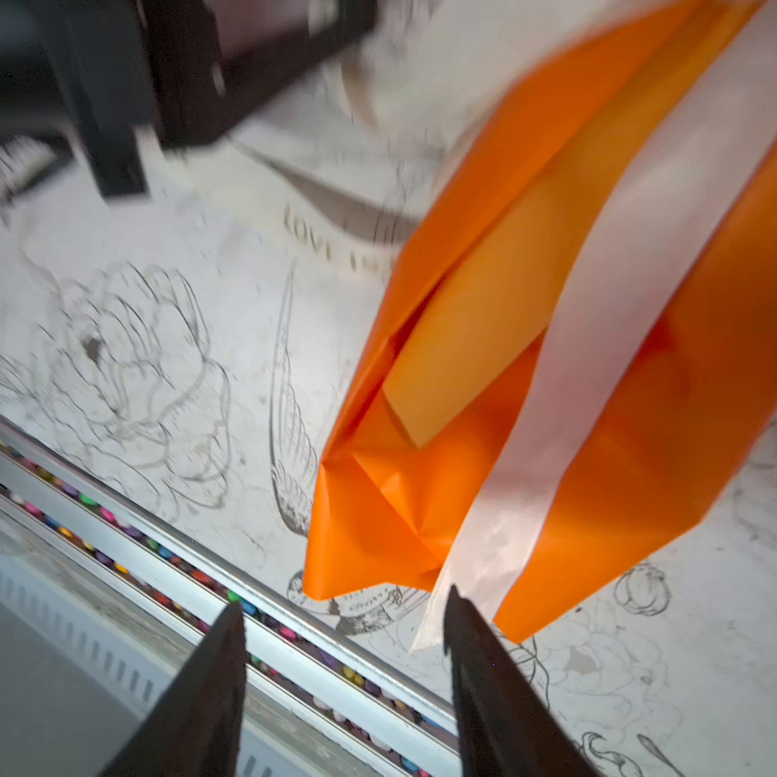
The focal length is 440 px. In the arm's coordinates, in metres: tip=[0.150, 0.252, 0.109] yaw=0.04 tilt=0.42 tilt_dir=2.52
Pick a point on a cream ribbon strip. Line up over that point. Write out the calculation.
Cream ribbon strip: pixel (687, 176)
Going straight down, the gripper lands at: (400, 495)
Error right in the picture ≈ 0.067 m
Error up in the picture ≈ 0.090 m
Picture right, in the arm's axes = (cos(yaw), sin(yaw)) = (cos(0.04), sin(0.04)) = (0.999, 0.040)
Picture up, in the arm's axes = (-sin(yaw), cos(yaw)) = (-0.040, 0.999)
Move = error right × picture right + error up × picture up = 0.067 × (0.999, 0.040) + 0.090 × (-0.040, 0.999) = (0.063, 0.093) m
Goal = tip + move = (0.150, 0.252) + (0.063, 0.093) = (0.213, 0.345) m
Distance to move = √(0.063² + 0.093²) = 0.112 m
Lined up before moving (within 0.02 m)? 0.112 ≥ 0.02, so no
